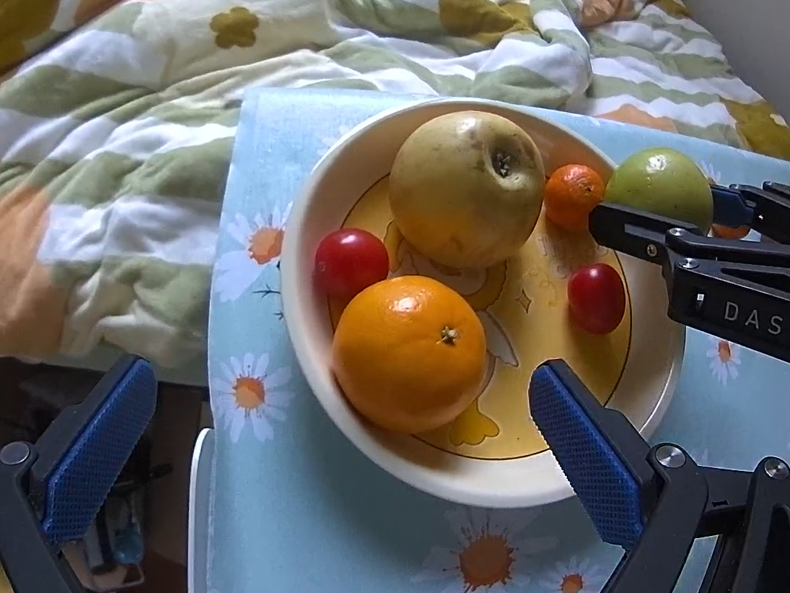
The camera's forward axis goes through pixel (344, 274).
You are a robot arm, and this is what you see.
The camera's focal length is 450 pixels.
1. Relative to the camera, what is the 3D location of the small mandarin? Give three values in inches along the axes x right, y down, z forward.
(4.6, -0.7, 8.1)
